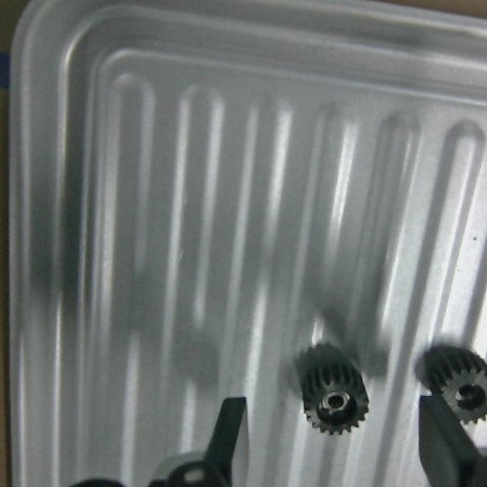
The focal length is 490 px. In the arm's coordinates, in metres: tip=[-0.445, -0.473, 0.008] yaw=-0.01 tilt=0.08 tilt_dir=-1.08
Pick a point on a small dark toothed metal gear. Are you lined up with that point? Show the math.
Small dark toothed metal gear: at (333, 402)
Going straight down, the gripper lands at: (332, 422)
Offset right in the image ~ 0.001 m
Offset up in the image ~ 0.004 m
Image right, in the arm's axes = (cos(yaw), sin(yaw)) = (cos(-0.01), sin(-0.01)) = (1.000, -0.010)
Image up, in the arm's axes = (-sin(yaw), cos(yaw)) = (0.010, 1.000)
Move = offset right * image right + offset up * image up = 0.001 * (1.000, -0.010) + 0.004 * (0.010, 1.000) = (0.001, 0.004) m
Goal = tip + move = (-0.445, -0.473) + (0.001, 0.004) = (-0.444, -0.469) m
Distance to move = sqrt(0.001**2 + 0.004**2) = 0.004 m
Lined up (within 0.02 m)? 0.004 < 0.02, so yes
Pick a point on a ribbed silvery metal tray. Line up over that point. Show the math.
Ribbed silvery metal tray: at (65, 259)
Going straight down, the gripper lands at: (332, 422)
Offset right in the image ~ -0.084 m
Offset up in the image ~ 0.056 m
Image right, in the arm's axes = (cos(yaw), sin(yaw)) = (cos(-0.01), sin(-0.01)) = (1.000, -0.010)
Image up, in the arm's axes = (-sin(yaw), cos(yaw)) = (0.010, 1.000)
Move = offset right * image right + offset up * image up = -0.084 * (1.000, -0.010) + 0.056 * (0.010, 1.000) = (-0.083, 0.057) m
Goal = tip + move = (-0.445, -0.473) + (-0.083, 0.057) = (-0.528, -0.416) m
Distance to move = sqrt((-0.083)**2 + 0.057**2) = 0.101 m
Lined up to begin with (within 0.02 m)? 0.101 >= 0.02, so no
